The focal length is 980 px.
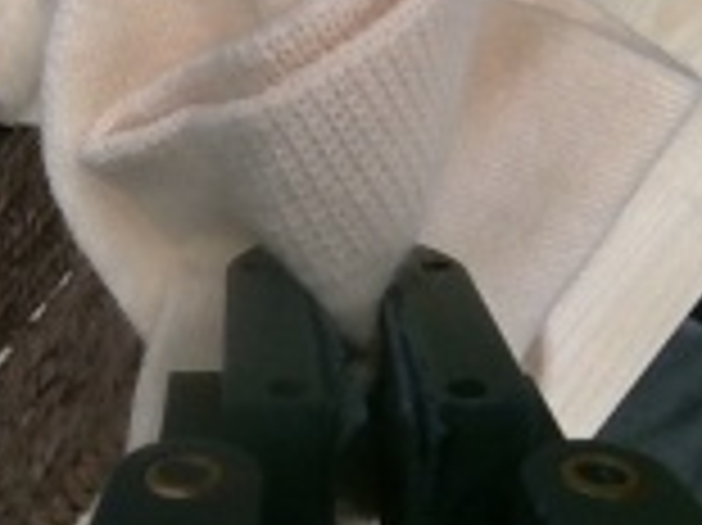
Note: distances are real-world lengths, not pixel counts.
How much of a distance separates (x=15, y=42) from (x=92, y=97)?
0.488ft

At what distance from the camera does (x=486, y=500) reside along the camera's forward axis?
0.08 metres

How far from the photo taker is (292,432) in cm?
8.2

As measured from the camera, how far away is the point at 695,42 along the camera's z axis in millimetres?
331

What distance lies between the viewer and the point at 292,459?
0.270 ft

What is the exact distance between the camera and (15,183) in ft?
0.85

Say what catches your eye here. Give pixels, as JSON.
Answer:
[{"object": "beige sock", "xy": [328, 56]}]

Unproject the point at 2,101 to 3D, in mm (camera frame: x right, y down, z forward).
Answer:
(-92, -42, 249)

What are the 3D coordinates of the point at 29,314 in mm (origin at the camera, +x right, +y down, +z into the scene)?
(-90, 14, 265)

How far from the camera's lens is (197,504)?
6.9 centimetres

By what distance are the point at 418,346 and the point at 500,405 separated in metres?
0.01

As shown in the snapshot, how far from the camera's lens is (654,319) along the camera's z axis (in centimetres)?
33.8

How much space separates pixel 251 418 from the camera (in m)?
0.08
